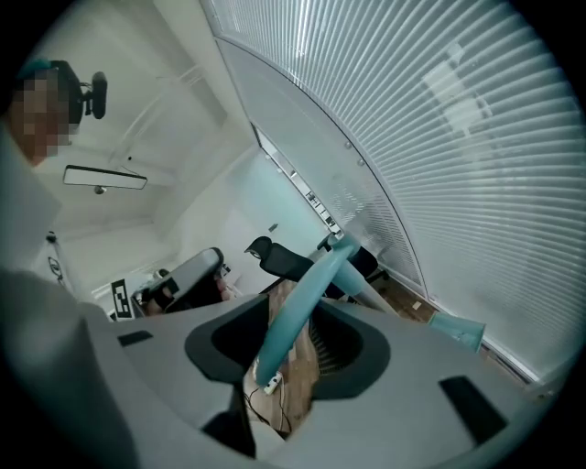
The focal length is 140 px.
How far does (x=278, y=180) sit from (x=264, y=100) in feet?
5.624

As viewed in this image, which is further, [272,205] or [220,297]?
[272,205]

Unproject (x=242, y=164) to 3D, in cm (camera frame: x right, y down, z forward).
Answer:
(-99.6, -126.6, 251.0)

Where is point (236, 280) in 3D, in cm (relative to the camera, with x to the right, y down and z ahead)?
(-110.9, 103.9, 254.1)

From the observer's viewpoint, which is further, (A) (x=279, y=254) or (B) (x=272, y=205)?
(B) (x=272, y=205)

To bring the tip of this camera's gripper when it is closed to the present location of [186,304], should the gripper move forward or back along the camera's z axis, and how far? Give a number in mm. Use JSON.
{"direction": "forward", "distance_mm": 39}

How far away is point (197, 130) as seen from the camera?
2.113 meters

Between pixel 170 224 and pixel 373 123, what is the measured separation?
3.771 m

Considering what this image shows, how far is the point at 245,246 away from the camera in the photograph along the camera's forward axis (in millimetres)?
2658

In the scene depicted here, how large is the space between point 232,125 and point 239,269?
10.070 feet

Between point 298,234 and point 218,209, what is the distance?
1687 millimetres

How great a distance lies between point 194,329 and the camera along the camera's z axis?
5.2 cm

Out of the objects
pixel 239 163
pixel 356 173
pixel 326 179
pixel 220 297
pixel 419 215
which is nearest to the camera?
pixel 220 297

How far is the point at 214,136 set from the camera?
243.8cm

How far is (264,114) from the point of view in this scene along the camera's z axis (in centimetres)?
107.0

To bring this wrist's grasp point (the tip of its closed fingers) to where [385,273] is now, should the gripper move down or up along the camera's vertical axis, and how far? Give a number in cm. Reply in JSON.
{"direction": "down", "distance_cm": 38.6}

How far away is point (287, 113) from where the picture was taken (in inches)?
30.77

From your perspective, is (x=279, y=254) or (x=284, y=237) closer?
(x=279, y=254)

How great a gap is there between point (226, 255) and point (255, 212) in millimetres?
1073

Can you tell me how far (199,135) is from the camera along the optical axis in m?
2.262

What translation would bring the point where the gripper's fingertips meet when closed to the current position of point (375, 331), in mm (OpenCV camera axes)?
(48, -2, -53)

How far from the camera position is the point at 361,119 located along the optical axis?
1.334 feet

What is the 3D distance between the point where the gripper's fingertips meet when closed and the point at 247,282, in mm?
2998

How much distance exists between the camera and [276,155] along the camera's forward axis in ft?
8.294

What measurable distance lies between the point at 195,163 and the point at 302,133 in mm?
2814

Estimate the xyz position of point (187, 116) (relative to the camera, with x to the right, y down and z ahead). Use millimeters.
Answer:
(-1860, -1973, 1679)

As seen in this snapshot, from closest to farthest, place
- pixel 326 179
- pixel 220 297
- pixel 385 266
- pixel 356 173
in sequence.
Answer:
pixel 220 297 → pixel 356 173 → pixel 326 179 → pixel 385 266
